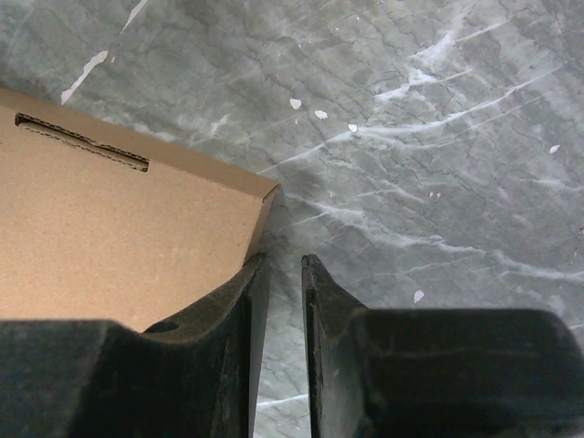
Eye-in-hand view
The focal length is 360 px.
The scene depth at the point at 281,202 is 5.8 inches.
Given the point at 130,194 and the point at 231,113, the farther one from the lens is the point at 231,113.
In camera coordinates, the point at 432,167 has a depth of 5.4 inches.
The camera is separated from the point at 248,292 by 3.9 inches.
